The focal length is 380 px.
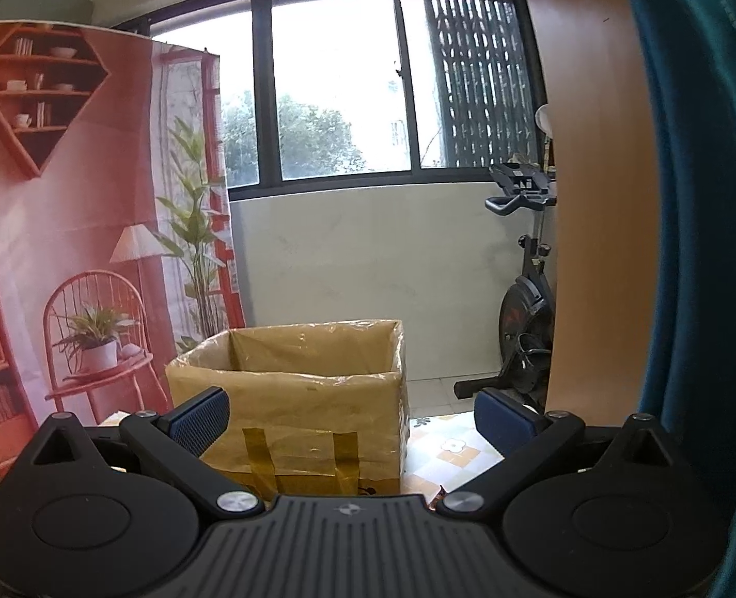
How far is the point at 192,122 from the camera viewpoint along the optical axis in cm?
127.2

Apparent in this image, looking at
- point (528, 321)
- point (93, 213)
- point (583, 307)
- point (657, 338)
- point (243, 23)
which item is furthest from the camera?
point (243, 23)

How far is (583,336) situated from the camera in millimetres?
527

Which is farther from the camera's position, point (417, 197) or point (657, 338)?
point (417, 197)

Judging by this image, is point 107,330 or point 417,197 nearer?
point 107,330

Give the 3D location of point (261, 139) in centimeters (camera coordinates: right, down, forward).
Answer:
(-51.8, -78.6, 172.7)

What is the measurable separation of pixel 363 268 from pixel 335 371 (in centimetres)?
119.9

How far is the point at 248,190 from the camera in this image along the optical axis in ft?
5.758

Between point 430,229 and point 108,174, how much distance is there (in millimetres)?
1322

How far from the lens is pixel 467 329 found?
1.799 meters

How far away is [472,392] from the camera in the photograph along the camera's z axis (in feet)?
5.442

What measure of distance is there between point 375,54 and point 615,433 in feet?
6.557

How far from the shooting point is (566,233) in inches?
21.97

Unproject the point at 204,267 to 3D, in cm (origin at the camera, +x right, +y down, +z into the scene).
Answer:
(-62.8, -12.2, 138.5)

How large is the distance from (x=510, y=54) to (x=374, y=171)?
100.1 cm

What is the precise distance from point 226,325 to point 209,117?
33.97 inches

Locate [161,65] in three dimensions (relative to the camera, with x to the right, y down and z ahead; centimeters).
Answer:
(-75.6, -87.4, 108.9)

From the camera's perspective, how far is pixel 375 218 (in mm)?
1689

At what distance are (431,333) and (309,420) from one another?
1459 mm

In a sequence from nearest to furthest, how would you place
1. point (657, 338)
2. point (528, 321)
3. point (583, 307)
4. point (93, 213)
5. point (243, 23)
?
point (657, 338) → point (583, 307) → point (93, 213) → point (528, 321) → point (243, 23)

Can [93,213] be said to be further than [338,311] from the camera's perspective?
No

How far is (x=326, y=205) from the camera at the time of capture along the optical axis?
1676mm

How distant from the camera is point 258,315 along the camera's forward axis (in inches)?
69.96
